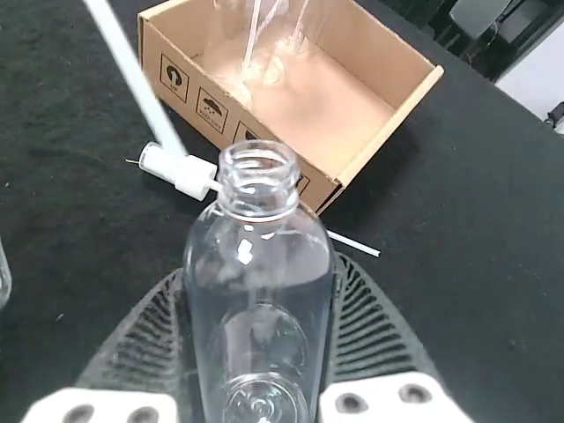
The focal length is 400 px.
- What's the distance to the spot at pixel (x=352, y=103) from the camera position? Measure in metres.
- That's 0.315m.
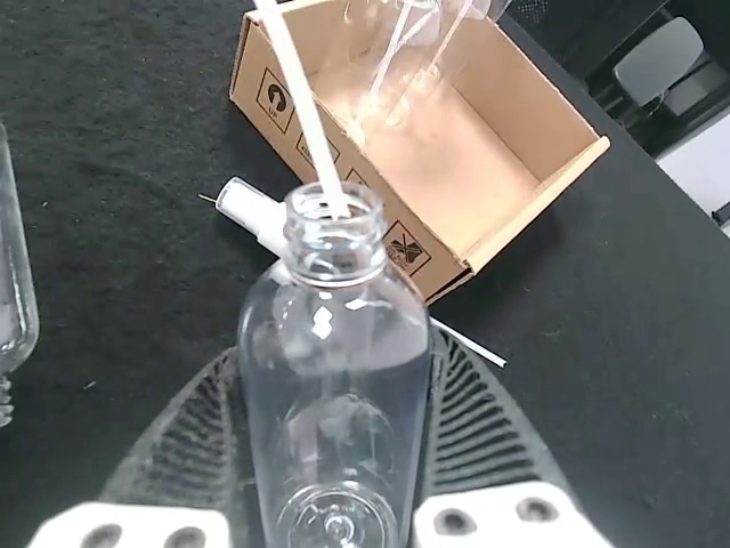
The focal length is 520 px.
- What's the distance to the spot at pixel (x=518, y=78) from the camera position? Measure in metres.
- That's 0.311m.
